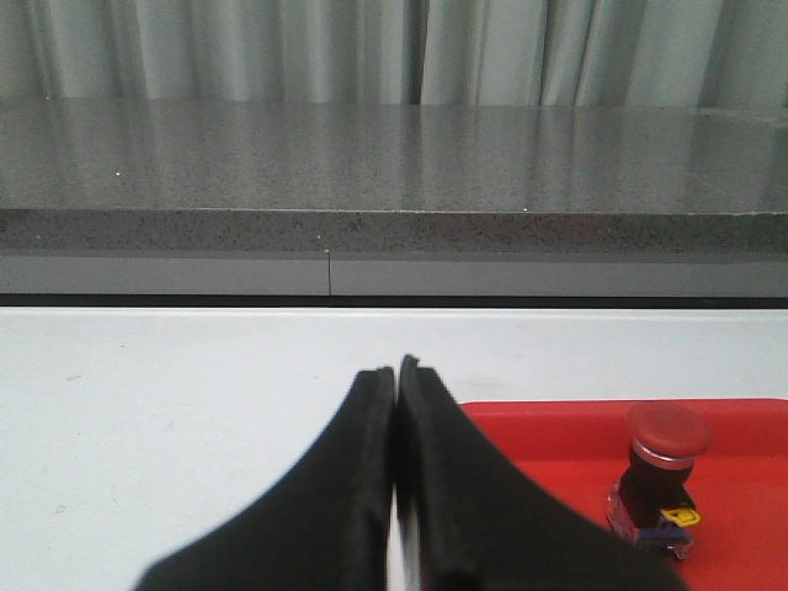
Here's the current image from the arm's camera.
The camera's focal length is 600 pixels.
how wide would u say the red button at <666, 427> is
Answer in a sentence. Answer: I'd say 3.7 cm.
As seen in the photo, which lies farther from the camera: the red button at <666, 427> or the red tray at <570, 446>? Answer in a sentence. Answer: I'd go with the red tray.
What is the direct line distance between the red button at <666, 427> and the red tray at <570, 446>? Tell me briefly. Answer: Roughly 9.7 cm.
